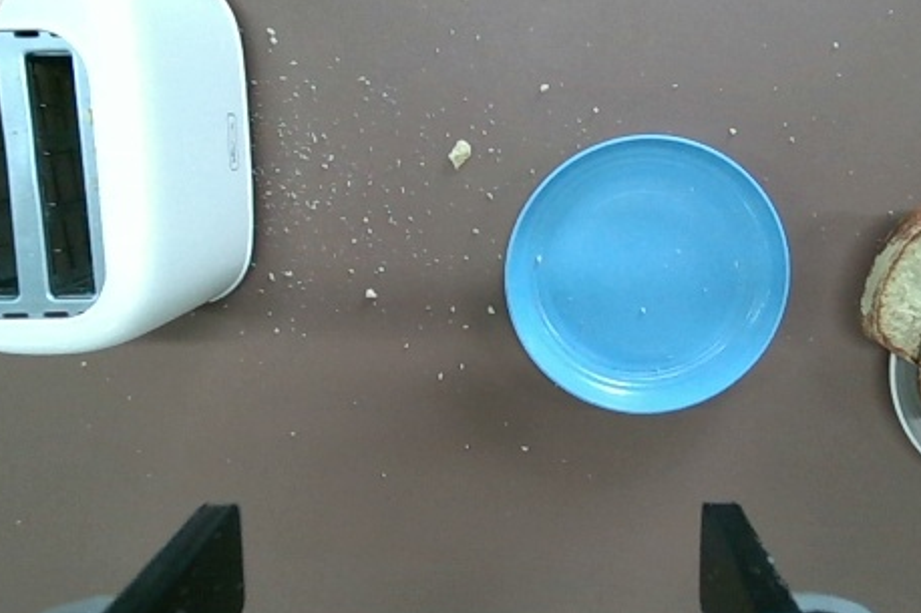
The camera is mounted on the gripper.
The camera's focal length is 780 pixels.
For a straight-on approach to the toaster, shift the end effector 0.228 m to the left and 0.108 m up.
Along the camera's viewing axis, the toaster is 0.407 m out.
